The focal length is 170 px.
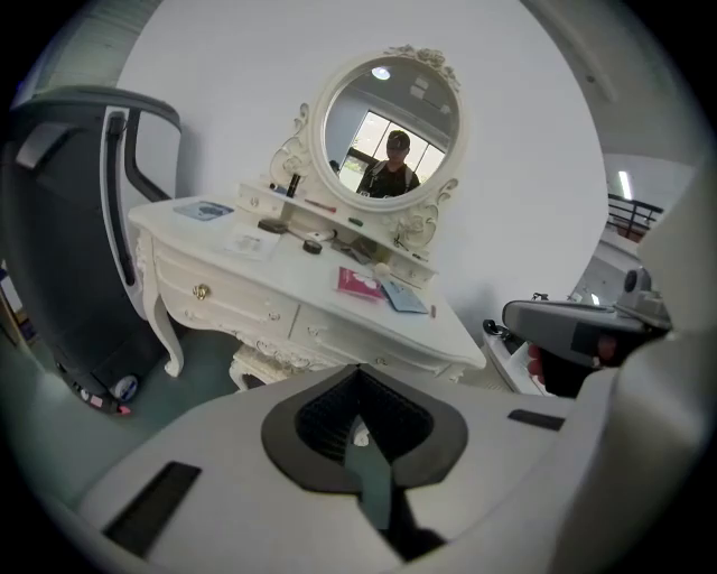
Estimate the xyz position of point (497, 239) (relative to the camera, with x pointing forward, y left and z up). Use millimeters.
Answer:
(612, -626, 208)

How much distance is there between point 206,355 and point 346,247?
924mm

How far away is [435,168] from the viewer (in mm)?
518

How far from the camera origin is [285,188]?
0.450 m

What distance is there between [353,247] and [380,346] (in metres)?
0.348

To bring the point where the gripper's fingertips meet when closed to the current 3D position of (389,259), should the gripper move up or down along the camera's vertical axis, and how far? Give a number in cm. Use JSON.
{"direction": "up", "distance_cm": 14.2}

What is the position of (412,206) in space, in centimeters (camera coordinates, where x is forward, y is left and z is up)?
(56.4, -20.1, 28.8)

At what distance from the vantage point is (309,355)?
371 millimetres

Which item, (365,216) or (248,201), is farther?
(365,216)

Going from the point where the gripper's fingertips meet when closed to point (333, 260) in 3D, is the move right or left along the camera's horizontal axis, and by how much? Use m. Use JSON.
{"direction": "left", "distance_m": 0.071}

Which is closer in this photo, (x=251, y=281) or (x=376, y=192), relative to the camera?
(x=251, y=281)

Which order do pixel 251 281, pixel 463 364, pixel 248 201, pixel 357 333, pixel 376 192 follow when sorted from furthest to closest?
pixel 376 192, pixel 248 201, pixel 463 364, pixel 357 333, pixel 251 281

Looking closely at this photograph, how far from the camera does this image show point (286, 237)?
0.426 m

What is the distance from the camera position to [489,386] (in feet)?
1.501

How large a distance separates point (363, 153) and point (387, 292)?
50.5 cm

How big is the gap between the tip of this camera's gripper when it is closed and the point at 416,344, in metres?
0.237

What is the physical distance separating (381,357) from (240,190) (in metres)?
0.630

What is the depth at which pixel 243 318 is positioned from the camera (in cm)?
32.7

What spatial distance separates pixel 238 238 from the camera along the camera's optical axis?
31.7 centimetres

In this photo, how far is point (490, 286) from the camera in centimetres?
72.2

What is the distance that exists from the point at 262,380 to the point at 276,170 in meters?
0.718

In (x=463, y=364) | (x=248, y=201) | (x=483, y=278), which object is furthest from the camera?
(x=483, y=278)

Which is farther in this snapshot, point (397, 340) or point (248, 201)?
point (248, 201)

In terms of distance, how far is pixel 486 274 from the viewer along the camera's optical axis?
0.691 metres

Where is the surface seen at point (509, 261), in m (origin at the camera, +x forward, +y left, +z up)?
(0.659, -0.742, 0.118)

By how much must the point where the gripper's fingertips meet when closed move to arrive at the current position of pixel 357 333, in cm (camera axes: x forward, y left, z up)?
(20.7, 0.7, -3.8)

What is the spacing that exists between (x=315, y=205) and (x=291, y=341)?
0.434m
